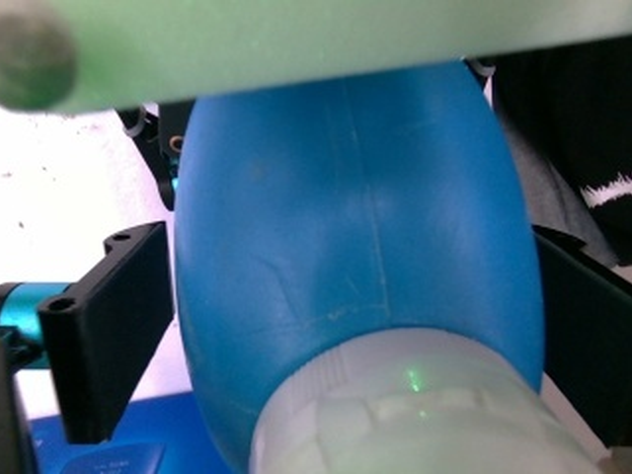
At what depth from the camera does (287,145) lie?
0.205 feet

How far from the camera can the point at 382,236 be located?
6.1 cm

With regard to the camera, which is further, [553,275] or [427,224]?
[553,275]

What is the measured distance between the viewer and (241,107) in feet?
0.210

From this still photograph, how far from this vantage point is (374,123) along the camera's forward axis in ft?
0.206

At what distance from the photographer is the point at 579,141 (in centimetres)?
35.2

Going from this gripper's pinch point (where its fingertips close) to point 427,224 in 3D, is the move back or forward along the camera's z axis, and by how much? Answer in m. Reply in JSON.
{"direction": "back", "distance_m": 0.051}

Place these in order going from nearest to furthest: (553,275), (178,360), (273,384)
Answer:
(273,384) < (553,275) < (178,360)

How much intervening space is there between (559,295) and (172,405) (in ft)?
0.931

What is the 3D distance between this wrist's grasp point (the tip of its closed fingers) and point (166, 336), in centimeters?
22.1

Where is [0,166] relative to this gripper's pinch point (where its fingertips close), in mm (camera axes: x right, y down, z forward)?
(-193, -49, 133)

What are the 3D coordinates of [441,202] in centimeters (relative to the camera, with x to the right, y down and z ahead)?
(1.8, -0.5, 6.3)

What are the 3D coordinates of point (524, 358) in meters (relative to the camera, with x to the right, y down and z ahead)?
(0.032, 0.019, 0.068)

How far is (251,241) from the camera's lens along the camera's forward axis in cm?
6.2

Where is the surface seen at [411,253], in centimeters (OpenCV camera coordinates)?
(1.4, 0.2, 6.2)

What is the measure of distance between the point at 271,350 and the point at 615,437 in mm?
59

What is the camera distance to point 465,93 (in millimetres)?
67

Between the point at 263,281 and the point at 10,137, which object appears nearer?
the point at 263,281

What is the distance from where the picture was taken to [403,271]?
0.201 feet

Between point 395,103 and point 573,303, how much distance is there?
0.168 ft

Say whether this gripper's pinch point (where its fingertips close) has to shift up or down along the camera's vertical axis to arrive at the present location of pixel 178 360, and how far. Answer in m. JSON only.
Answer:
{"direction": "down", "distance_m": 0.081}

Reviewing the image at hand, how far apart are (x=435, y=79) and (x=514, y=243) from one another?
28 mm

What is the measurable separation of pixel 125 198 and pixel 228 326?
22.7cm

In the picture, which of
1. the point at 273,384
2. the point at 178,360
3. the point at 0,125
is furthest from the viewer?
the point at 178,360

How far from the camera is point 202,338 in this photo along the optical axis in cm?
6.4
